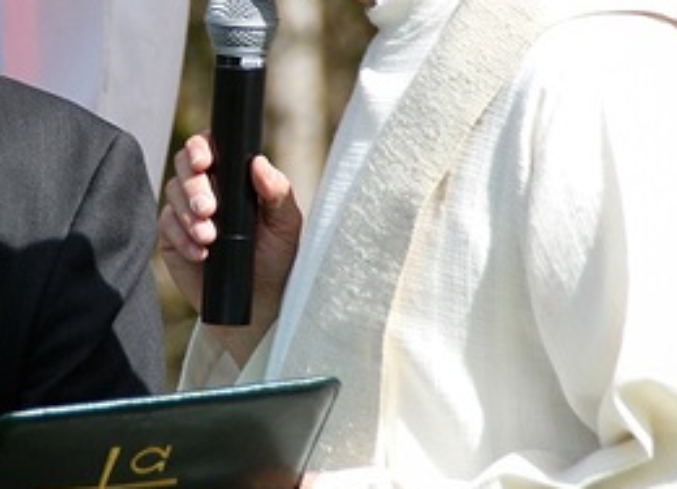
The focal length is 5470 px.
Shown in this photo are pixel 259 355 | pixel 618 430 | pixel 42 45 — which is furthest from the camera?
pixel 42 45

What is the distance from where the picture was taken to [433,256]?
5.85 meters

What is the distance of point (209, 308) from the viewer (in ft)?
20.9

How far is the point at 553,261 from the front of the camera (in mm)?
5602

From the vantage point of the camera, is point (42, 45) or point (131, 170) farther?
point (42, 45)

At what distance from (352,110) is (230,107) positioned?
0.14 metres

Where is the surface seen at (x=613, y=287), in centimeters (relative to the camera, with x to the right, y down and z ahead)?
(28, 4, 550)

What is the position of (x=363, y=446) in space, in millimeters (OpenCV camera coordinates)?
(27, 217, 5886)

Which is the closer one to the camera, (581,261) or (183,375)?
(581,261)

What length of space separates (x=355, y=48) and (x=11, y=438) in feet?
59.6

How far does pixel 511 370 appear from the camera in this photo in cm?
575

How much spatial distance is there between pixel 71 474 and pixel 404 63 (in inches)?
38.5

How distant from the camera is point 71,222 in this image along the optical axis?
6.65 metres

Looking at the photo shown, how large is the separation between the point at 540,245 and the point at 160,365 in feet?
3.82

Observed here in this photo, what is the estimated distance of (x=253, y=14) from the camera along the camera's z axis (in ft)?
20.6

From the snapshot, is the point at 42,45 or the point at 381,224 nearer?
the point at 381,224

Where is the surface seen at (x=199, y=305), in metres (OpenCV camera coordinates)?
(-0.17, 0.07, 6.49)

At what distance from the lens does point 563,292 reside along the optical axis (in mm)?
5583

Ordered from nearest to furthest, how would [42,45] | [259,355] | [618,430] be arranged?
1. [618,430]
2. [259,355]
3. [42,45]

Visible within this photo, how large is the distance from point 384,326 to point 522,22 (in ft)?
1.18

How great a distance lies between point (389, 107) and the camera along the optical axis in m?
6.09

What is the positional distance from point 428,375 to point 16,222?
0.96 meters

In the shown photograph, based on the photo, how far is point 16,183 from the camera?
666 cm
